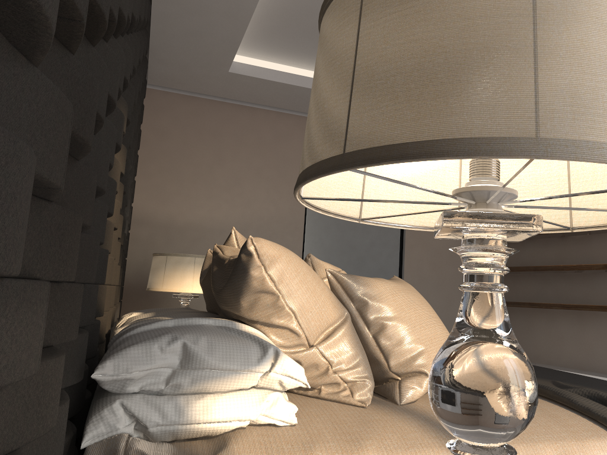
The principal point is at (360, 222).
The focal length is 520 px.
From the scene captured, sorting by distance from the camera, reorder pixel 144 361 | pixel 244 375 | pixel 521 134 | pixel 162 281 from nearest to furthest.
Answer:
pixel 521 134 < pixel 144 361 < pixel 244 375 < pixel 162 281

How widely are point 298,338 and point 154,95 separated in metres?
3.47

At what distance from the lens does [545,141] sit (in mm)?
413

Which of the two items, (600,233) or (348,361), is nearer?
(348,361)

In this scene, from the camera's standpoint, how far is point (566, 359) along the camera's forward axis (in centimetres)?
456

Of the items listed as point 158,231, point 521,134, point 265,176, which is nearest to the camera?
point 521,134

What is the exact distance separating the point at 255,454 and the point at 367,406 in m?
0.41

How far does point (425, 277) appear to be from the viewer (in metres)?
4.99

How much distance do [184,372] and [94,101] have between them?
62 cm

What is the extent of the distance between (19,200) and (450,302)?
4.87 m

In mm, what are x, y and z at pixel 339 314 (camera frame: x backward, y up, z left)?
(-1522, -270, 61)

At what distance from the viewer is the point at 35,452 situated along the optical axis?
0.77 meters

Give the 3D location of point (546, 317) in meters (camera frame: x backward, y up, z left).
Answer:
(-4.79, -0.88, -1.70)

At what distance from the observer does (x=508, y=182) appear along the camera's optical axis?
0.51 m

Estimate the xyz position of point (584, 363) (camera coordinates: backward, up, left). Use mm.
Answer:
(-4415, -1196, -1890)

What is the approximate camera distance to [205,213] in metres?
4.29

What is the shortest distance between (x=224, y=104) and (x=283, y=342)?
11.3ft

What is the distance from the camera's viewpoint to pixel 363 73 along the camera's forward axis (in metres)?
0.49

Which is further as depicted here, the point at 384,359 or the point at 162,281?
the point at 162,281

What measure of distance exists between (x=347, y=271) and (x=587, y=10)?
172 inches

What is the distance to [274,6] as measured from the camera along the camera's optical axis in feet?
10.8

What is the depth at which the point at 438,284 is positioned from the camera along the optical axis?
503cm

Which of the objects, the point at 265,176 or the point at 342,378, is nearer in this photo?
the point at 342,378
